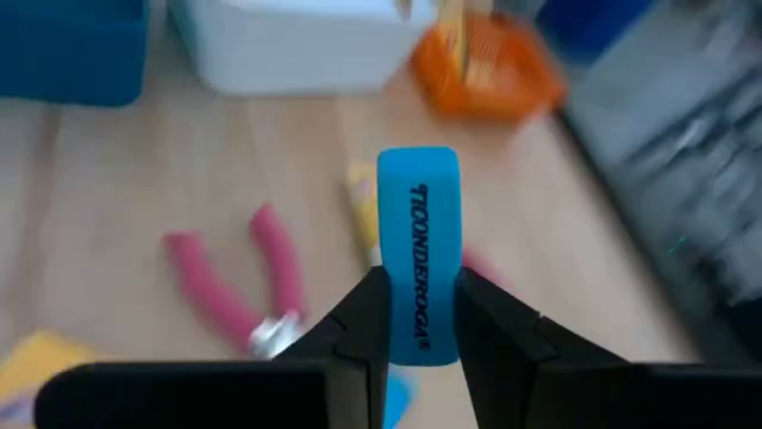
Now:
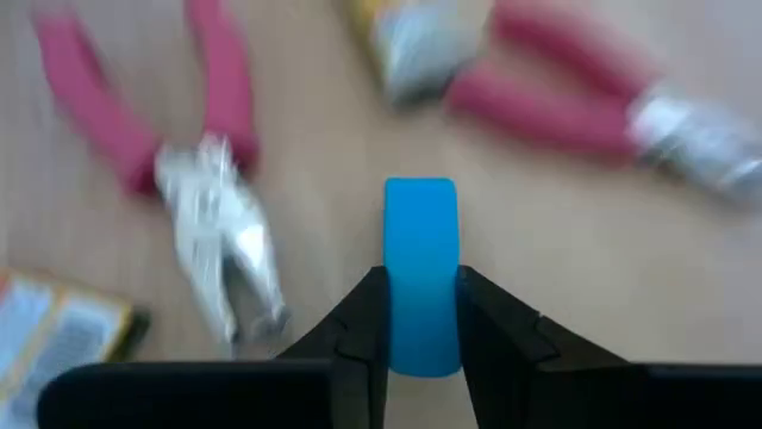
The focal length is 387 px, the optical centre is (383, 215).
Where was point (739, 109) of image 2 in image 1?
[555, 312]
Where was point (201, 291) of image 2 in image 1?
hidden
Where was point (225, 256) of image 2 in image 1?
hidden
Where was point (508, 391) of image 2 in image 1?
on the gripper
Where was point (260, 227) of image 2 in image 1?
hidden
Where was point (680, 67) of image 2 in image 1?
[530, 280]
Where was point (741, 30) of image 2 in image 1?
[562, 260]
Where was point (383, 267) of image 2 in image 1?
on the gripper
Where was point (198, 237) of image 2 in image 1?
hidden
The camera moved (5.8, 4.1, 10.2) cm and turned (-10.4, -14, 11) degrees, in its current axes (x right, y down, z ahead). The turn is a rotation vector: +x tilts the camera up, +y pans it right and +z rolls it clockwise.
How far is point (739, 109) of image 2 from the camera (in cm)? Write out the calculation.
In image 1: (555, 312)
Lens distortion: small
Without the rotation = (555, 312) rotated by (10.4, 14, -11) degrees = (690, 201)
Parallax in y = 201 - 109 = 92 px
Pixels from centre = 201 - 215 = -14 px
Depth = (focal length * move down - pixels from centre * move ahead) / parallax = (387 * 4.1 - (-14) * 10.2) / 92 = (1586.7 - (-142.8)) / 92 = 1729.5 / 92 = 18.8 cm
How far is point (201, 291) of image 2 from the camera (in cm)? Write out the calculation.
In image 1: hidden, so can't triangulate
Estimated depth ≈ 11.3 cm
